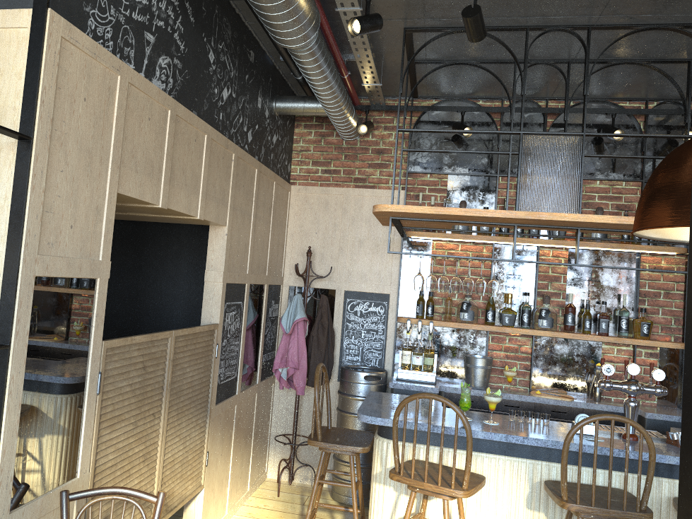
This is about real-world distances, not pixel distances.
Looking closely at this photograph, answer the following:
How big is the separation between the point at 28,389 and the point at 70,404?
0.91 feet

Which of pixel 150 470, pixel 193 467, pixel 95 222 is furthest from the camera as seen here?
pixel 193 467

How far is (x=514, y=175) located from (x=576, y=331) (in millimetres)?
1326

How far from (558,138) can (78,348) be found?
9.47 ft

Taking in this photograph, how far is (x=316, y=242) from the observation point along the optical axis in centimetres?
539

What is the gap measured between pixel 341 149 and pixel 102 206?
326cm

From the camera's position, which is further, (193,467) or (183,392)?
(193,467)

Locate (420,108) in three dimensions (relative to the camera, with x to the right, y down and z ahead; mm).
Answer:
(600, -1222, 5083)

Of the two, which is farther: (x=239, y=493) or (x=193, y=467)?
(x=239, y=493)

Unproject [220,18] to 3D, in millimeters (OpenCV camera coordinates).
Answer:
(-724, -1384, 3490)

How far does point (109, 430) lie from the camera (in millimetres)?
2571

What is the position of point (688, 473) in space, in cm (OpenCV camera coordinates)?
(19, 12, 37)

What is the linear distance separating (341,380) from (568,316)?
5.94 ft

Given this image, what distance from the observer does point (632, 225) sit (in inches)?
136

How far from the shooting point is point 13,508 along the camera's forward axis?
198cm

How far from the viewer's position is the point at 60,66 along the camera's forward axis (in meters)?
2.02

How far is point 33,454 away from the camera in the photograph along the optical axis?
2056mm

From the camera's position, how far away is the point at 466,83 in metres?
4.88

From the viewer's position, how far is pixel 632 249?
4945 mm

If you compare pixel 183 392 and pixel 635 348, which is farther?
pixel 635 348

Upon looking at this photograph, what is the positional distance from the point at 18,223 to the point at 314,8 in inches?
71.4

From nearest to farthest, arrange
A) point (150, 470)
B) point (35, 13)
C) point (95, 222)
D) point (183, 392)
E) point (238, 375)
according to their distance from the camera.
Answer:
point (35, 13) → point (95, 222) → point (150, 470) → point (183, 392) → point (238, 375)

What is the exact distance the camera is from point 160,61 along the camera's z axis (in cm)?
279
